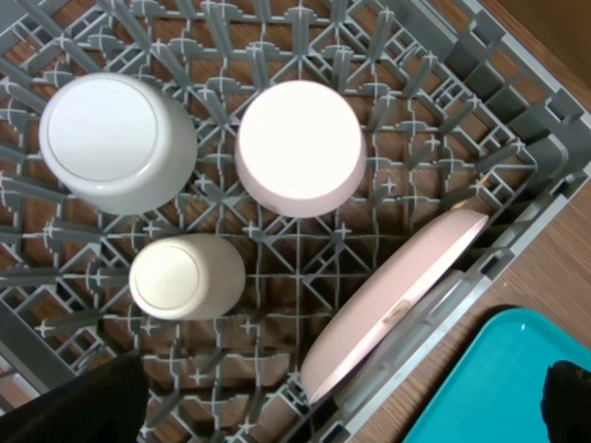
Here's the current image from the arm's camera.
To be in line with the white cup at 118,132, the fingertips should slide 0.175 m left.
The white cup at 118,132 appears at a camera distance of 0.314 m.
